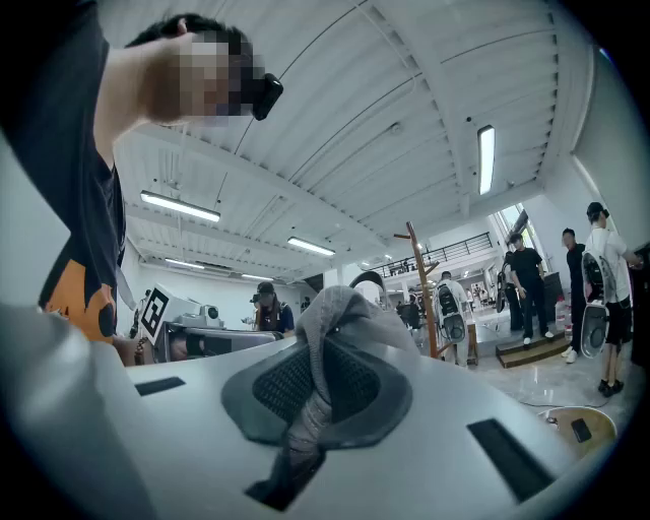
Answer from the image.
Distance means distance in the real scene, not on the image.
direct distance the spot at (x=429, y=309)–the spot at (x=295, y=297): 5.19 meters
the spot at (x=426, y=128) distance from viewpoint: 1.18 meters
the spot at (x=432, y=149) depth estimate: 1.43 meters
